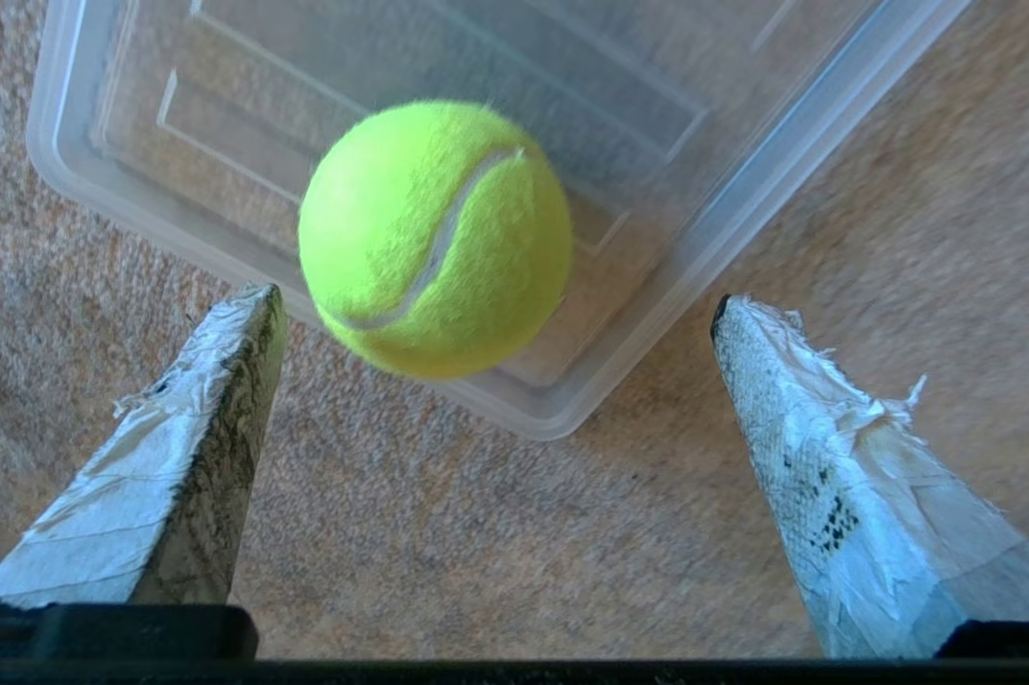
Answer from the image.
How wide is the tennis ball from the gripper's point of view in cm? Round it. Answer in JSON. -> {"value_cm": 6}
